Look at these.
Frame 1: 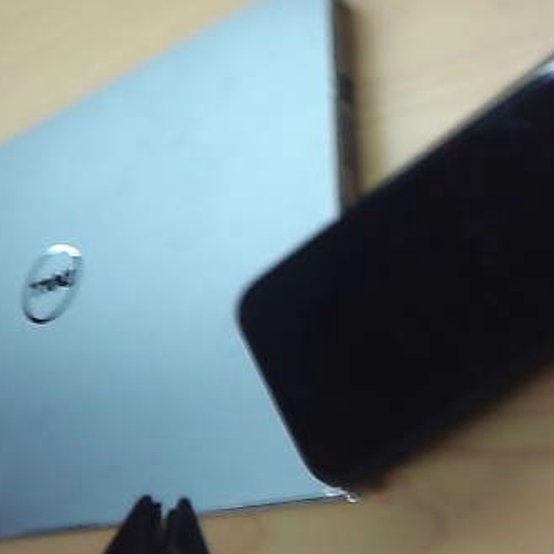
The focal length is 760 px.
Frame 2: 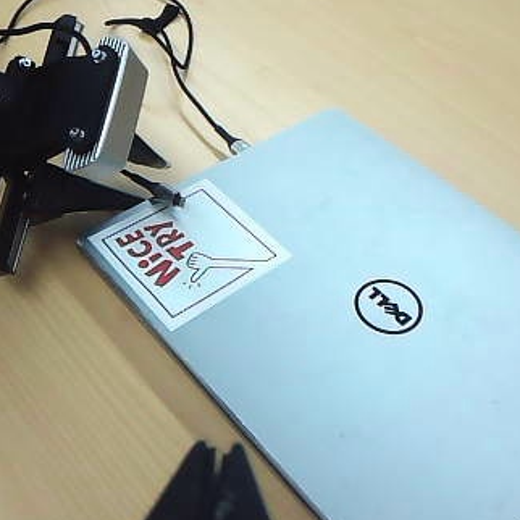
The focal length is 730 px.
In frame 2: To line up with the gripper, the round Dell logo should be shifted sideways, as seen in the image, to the left.
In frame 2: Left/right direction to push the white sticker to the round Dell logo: right.
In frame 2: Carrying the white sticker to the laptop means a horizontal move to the right in the frame.
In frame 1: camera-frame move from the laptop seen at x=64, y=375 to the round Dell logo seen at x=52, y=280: 1.4 centimeters left, 4.0 centimeters up and 3.5 centimeters forward
